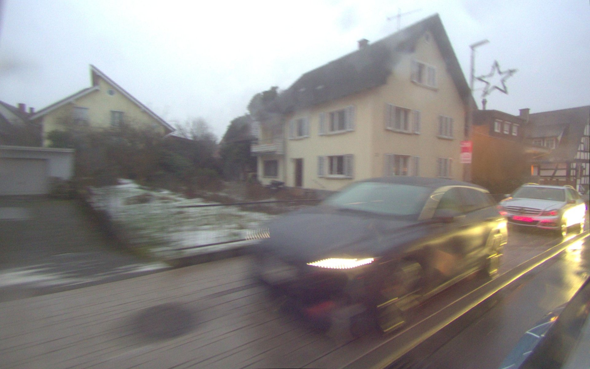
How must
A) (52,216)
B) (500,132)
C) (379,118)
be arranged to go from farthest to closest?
(500,132), (379,118), (52,216)

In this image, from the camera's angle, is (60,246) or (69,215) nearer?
(60,246)

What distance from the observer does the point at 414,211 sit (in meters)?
3.64

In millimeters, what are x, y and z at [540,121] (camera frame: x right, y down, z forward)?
(26379, -6097, 32282)

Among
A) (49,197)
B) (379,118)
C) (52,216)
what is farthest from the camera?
(49,197)

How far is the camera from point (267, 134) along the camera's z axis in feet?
81.9

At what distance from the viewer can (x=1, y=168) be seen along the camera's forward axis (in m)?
17.6

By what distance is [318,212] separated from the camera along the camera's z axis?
3.90 metres

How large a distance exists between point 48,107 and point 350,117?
33499 mm

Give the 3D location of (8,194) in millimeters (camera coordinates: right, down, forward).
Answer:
(-16456, 778, 17775)

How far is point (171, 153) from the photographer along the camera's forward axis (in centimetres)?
2597

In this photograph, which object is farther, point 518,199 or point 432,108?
point 432,108

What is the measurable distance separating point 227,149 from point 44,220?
19432 millimetres

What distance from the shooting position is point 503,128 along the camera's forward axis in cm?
2313

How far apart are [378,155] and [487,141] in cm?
1051

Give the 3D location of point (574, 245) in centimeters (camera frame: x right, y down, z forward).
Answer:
(709, 155, 764)

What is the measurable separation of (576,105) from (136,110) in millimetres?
47873

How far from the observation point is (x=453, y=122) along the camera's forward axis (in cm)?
1883

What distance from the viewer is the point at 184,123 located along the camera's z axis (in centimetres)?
3240

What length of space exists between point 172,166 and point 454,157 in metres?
21.0

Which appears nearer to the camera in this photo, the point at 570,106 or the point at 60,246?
the point at 60,246

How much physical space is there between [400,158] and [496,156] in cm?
1010

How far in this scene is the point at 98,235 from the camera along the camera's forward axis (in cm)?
883
